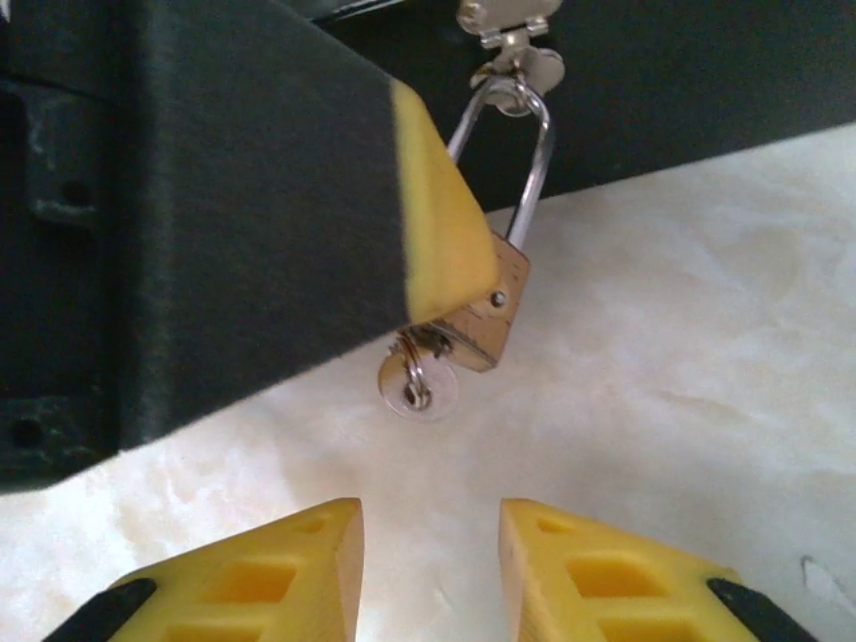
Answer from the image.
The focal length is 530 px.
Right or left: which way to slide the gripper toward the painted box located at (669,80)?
right
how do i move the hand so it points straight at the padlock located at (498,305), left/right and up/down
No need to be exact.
right 13 millimeters / up 32 millimeters
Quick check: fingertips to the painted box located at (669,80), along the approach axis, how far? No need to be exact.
roughly 85 millimeters
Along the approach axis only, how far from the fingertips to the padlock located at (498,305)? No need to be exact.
roughly 25 millimeters
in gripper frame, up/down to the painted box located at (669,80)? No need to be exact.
up 71 millimeters
